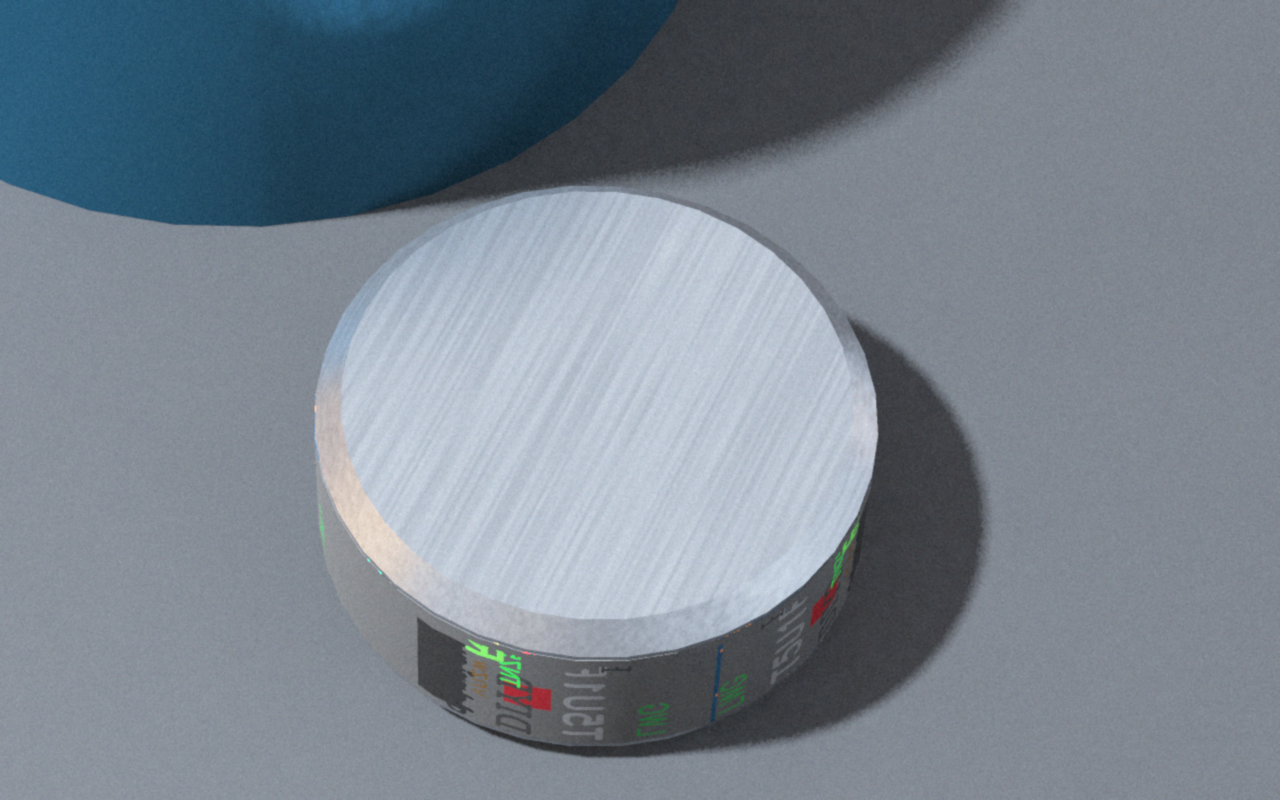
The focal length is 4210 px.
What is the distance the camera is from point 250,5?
0.639 metres

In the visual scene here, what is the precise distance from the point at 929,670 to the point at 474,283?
0.092 meters

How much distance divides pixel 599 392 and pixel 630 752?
5.5 centimetres

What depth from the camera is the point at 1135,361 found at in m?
0.682

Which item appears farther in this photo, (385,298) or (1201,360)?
(1201,360)

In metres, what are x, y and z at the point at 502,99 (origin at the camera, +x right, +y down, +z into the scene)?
(-0.022, -0.049, 0.683)

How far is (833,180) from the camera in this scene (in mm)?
699

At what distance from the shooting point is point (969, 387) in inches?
26.67

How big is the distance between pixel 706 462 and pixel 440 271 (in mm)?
53

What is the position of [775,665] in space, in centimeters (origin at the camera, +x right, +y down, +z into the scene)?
(2.0, 4.0, 63.4)

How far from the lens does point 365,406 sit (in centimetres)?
62.9

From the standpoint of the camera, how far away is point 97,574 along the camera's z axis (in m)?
0.652

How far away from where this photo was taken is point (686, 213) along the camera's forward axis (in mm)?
651

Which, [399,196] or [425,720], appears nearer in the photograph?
[425,720]

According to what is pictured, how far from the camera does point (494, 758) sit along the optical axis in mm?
637

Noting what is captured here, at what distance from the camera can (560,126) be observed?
0.703 m

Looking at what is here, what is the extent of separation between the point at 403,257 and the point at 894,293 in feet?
0.289

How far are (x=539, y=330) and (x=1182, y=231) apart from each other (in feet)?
0.398

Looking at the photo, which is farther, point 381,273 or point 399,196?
point 399,196

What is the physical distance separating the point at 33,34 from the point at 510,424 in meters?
0.099

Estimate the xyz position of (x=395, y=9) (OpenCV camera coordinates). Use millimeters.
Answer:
(-38, -60, 648)
